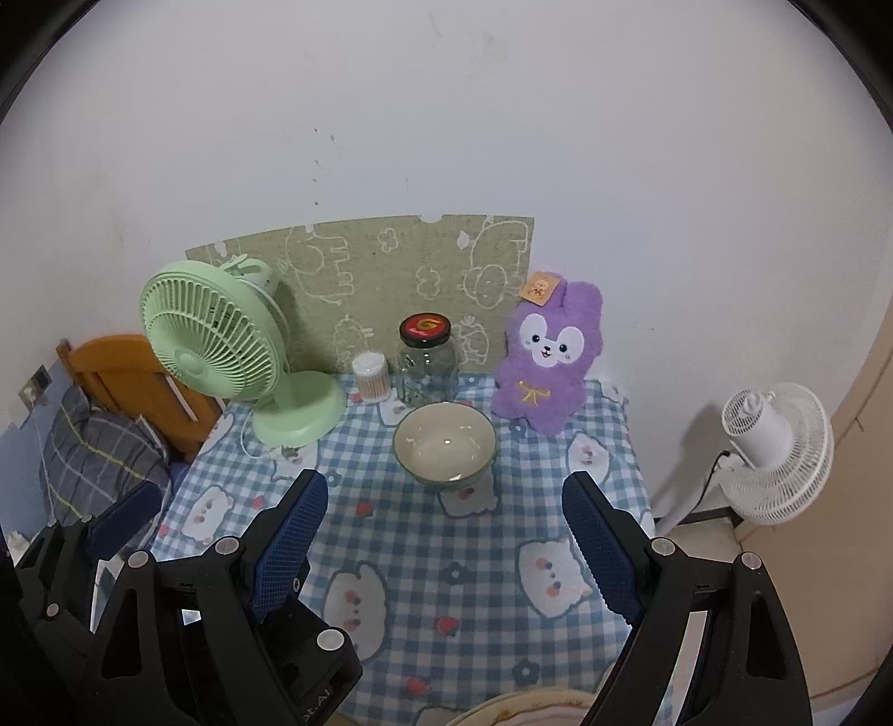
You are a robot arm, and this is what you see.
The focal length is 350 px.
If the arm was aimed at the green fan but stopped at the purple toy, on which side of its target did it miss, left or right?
Right
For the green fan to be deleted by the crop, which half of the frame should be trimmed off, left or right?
Left
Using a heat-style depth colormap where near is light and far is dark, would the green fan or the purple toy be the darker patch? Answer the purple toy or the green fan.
The purple toy
